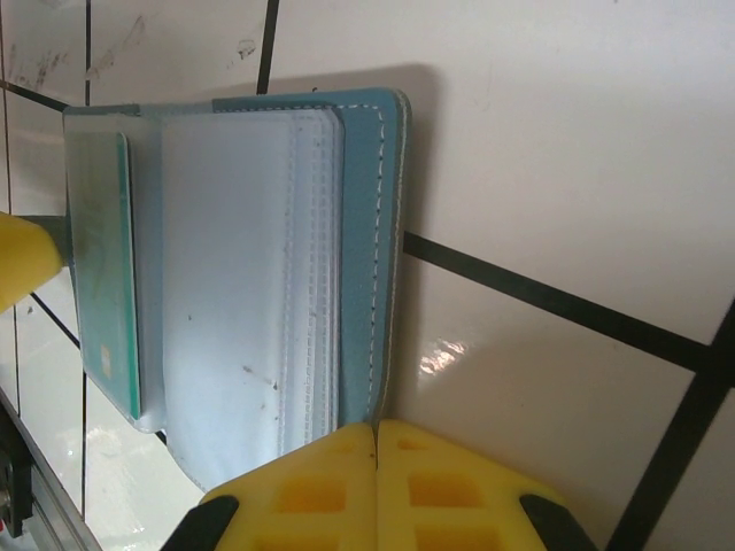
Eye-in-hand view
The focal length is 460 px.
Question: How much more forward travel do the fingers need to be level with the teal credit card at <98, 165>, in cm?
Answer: About 6.1 centimeters.

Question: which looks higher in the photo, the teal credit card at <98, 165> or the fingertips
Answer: The teal credit card at <98, 165>.

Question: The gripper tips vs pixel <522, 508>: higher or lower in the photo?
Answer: Higher.

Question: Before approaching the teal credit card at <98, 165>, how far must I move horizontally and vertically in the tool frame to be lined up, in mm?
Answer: 79 millimeters to the left / 44 millimeters up.

